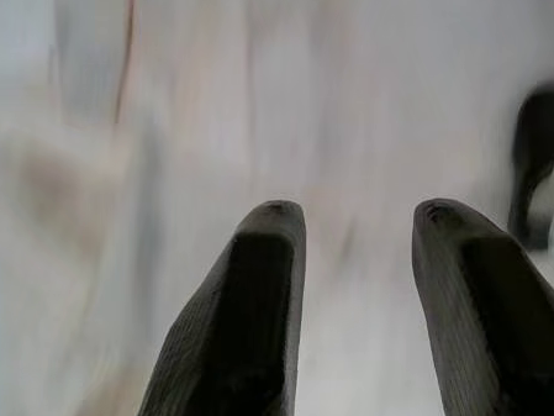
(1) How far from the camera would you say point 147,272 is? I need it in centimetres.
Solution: approx. 78.0 cm
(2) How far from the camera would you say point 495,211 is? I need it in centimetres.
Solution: approx. 58.2 cm
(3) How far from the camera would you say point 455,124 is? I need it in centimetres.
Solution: approx. 59.1 cm
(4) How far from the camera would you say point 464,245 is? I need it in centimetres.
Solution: approx. 7.3 cm
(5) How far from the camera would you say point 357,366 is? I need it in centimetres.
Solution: approx. 65.8 cm
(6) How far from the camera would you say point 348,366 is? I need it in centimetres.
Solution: approx. 66.2 cm
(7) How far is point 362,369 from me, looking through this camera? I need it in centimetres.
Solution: approx. 65.6 cm
